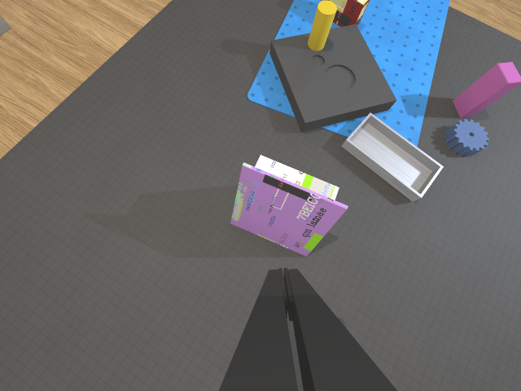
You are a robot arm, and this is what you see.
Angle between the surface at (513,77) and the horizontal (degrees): 1
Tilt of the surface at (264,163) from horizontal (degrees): 0
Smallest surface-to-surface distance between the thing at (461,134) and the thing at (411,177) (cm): 5
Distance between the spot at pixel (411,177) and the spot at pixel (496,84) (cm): 17
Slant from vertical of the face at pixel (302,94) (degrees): 90
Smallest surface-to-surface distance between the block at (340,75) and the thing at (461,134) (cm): 10
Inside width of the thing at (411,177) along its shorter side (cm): 6
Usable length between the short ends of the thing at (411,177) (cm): 12
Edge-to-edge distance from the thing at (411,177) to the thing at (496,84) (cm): 12
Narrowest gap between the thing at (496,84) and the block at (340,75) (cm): 12
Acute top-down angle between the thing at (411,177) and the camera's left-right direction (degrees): 42
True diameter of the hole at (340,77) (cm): 5
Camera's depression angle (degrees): 72
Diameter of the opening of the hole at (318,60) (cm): 2
